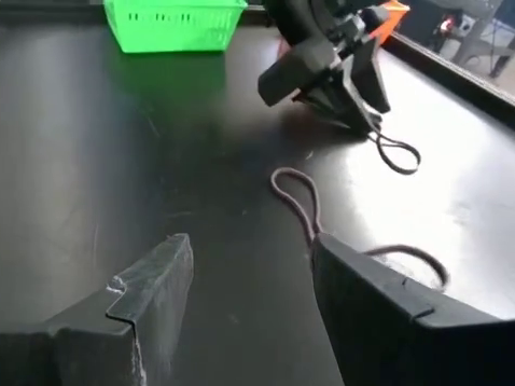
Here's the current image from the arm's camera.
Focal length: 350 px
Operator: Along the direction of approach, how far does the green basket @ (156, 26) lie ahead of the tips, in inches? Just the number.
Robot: 12.6
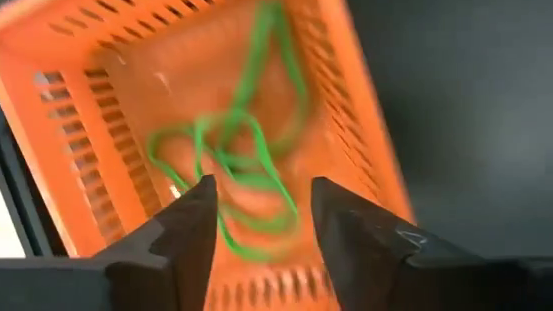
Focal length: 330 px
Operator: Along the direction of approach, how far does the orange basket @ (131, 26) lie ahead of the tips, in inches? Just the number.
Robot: 2.0
